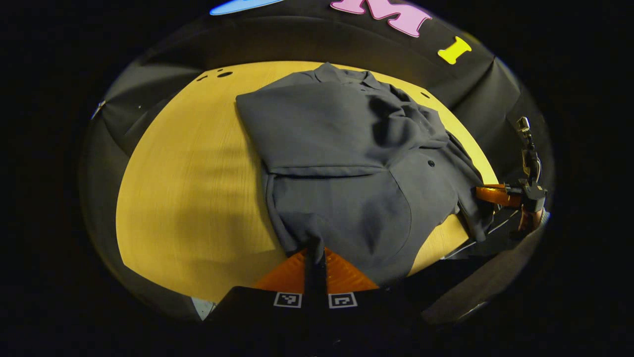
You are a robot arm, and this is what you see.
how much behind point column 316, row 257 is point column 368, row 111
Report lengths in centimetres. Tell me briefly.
Depth difference is 10.0 centimetres.
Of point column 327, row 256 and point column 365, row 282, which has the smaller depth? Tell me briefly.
The closer one is point column 365, row 282.
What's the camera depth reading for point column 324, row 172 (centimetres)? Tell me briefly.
Its depth is about 18.2 centimetres.
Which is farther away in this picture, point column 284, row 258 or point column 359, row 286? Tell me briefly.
Probably point column 284, row 258.
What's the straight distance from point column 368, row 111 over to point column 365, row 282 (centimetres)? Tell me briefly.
About 25.0 centimetres.
